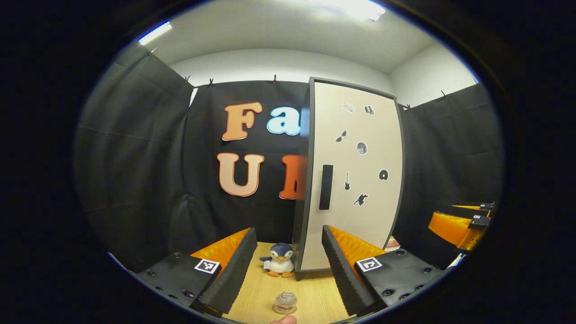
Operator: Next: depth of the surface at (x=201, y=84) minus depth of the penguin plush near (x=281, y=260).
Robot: Approximately 18.9 inches.
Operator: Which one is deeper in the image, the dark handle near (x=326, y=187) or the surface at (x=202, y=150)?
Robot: The surface at (x=202, y=150) is further.
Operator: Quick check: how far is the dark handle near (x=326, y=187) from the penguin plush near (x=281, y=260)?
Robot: About 16.5 inches apart.
